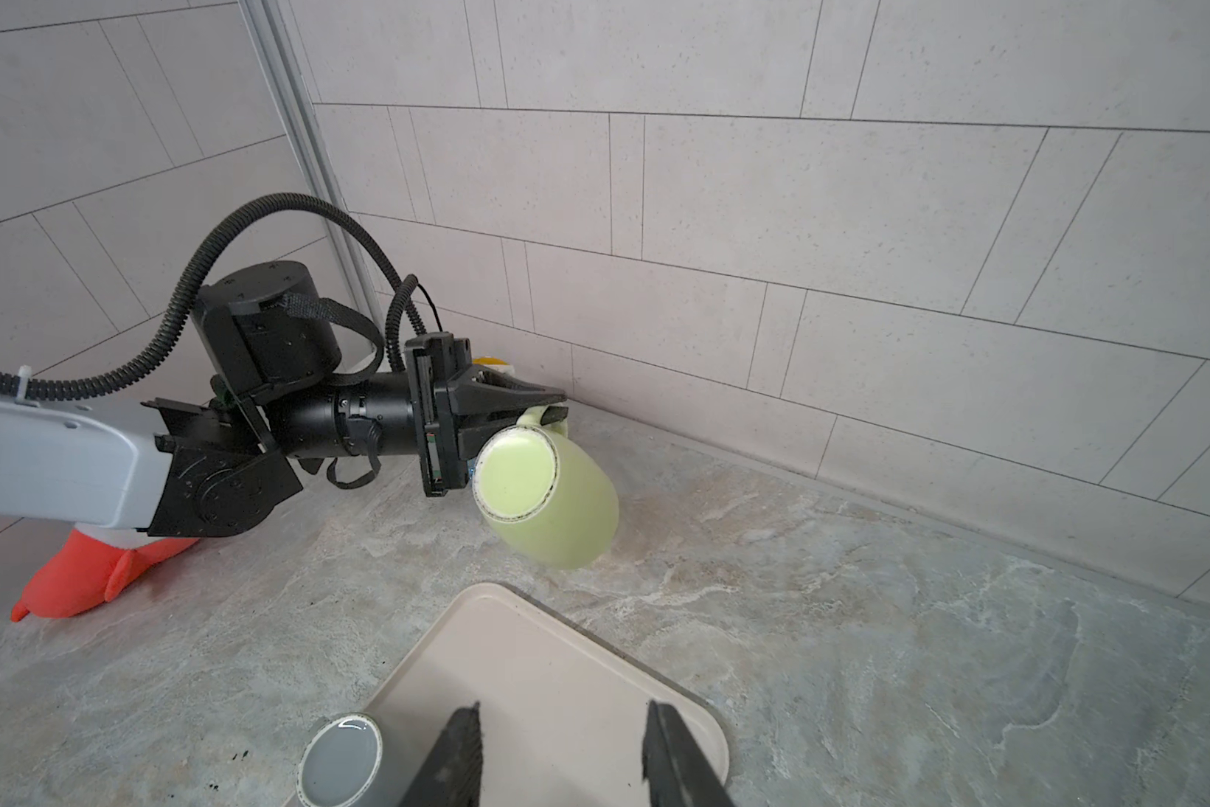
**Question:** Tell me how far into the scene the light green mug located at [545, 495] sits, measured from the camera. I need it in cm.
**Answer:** Around 29.3 centimeters.

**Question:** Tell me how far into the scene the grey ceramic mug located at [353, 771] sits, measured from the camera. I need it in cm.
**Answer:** Around 30.0 centimeters.

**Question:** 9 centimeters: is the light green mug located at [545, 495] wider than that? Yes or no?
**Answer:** No.

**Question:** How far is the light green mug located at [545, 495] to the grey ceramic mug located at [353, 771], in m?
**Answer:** Around 0.194 meters.

